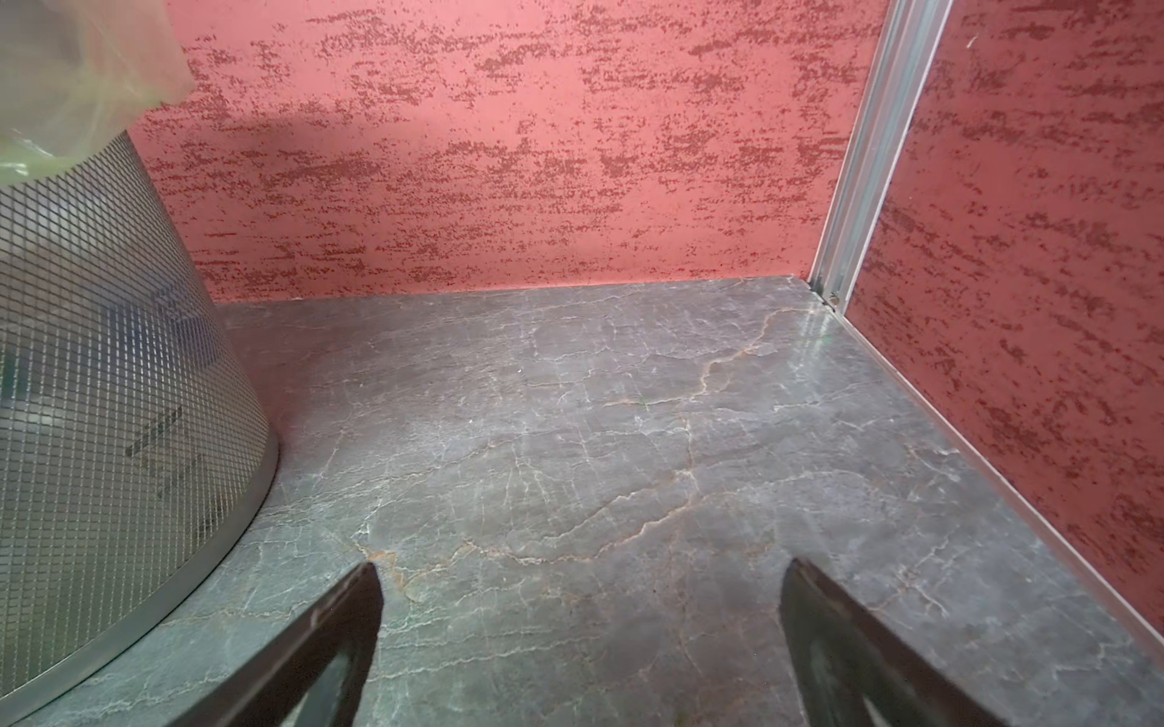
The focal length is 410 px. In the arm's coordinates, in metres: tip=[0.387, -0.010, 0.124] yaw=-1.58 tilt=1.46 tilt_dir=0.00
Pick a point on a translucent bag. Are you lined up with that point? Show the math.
Translucent bag: at (91, 56)
Going straight down, the gripper lands: below the picture
Offset right in the picture: about -0.167 m
Offset up in the picture: about 0.128 m
Picture right, in the arm's axes = (cos(yaw), sin(yaw)) = (cos(-1.58), sin(-1.58)) = (-0.009, -1.000)
Picture up, in the arm's axes = (-sin(yaw), cos(yaw)) = (1.000, -0.009)
Move = offset right * picture right + offset up * picture up = -0.167 * (-0.009, -1.000) + 0.128 * (1.000, -0.009) = (0.130, 0.166) m
Goal = tip + move = (0.387, -0.010) + (0.130, 0.166) = (0.517, 0.156) m
Distance to move = sqrt(0.130^2 + 0.166^2) = 0.211 m
Lined up (within 0.02 m)? 0.211 >= 0.02, so no
